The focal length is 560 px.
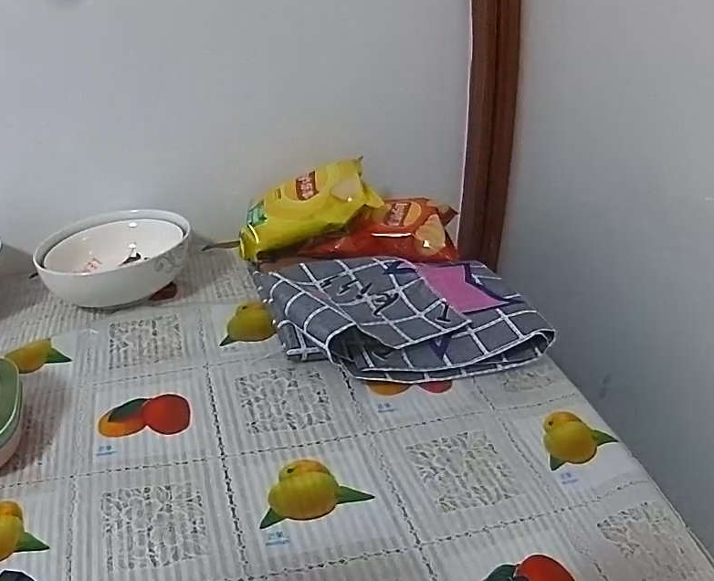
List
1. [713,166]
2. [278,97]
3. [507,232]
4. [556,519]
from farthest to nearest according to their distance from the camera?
[507,232], [278,97], [713,166], [556,519]

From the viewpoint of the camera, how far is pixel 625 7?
1.774ft

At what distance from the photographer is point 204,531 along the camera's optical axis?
1.177 feet

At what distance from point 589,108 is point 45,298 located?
0.73 m

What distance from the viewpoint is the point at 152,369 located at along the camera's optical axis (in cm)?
52.1

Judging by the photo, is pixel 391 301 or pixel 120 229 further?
pixel 120 229

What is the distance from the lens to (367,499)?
1.317 feet

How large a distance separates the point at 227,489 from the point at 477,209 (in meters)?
0.63

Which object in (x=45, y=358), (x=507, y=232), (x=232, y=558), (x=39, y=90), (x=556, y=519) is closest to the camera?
(x=232, y=558)

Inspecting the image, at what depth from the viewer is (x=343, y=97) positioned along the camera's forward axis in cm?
77.5

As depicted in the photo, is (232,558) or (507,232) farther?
(507,232)

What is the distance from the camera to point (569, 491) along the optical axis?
1.378 ft

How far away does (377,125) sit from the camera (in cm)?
81.1

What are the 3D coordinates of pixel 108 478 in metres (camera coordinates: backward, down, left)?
(-0.395, 0.144, 0.196)

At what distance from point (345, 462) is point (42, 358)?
341mm

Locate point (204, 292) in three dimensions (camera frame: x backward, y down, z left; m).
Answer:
(-0.659, 0.000, 0.181)

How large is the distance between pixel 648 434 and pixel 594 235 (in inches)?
9.84

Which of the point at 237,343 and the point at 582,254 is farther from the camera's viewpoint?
the point at 582,254

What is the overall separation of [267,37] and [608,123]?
44.0cm

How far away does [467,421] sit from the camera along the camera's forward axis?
0.48 metres

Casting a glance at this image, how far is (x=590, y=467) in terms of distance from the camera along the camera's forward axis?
17.53 inches

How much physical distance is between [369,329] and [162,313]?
234 millimetres

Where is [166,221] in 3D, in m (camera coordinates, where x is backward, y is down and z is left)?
(-0.710, -0.097, 0.244)
